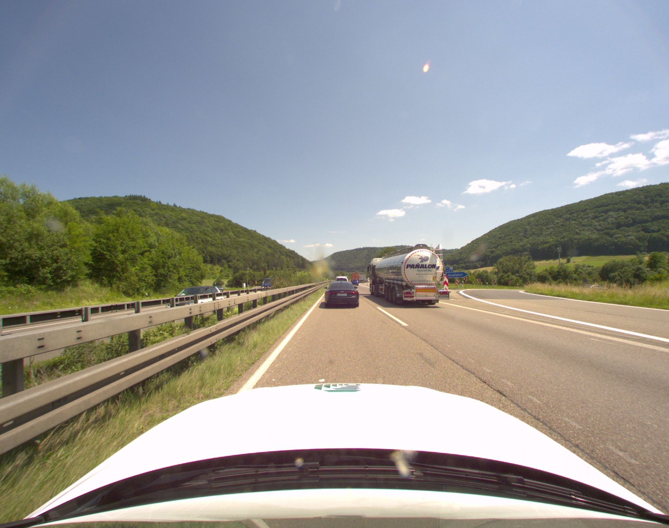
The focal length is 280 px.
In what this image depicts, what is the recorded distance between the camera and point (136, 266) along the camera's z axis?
34.4m

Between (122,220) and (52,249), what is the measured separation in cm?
938

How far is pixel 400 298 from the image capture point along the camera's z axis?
622 inches

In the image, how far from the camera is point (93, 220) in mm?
33776

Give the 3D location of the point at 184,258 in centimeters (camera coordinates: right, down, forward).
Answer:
(-2442, -83, 4618)

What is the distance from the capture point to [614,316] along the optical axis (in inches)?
415

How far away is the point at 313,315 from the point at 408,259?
621 cm

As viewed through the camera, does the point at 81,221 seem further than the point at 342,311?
Yes

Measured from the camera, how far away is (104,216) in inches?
1456

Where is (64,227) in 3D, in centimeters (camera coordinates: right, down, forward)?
(-2898, -386, 3058)

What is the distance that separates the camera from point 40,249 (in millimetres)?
24351

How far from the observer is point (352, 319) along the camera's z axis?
1043 cm

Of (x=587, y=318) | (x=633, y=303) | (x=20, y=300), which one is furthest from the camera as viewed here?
(x=20, y=300)

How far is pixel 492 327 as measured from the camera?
835 cm

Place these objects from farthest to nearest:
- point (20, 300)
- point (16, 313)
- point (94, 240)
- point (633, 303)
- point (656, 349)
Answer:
point (94, 240) → point (20, 300) → point (633, 303) → point (656, 349) → point (16, 313)

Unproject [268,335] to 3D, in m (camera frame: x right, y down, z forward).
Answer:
(-1.67, 1.79, 7.06)

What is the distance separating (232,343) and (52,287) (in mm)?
31800

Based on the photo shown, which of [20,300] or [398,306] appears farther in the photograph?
[20,300]

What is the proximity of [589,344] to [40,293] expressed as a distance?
35.7 m

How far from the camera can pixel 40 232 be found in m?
24.6

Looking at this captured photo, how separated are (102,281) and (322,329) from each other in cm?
3529

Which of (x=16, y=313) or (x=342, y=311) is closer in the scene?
(x=16, y=313)

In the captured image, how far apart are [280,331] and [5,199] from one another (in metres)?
30.5
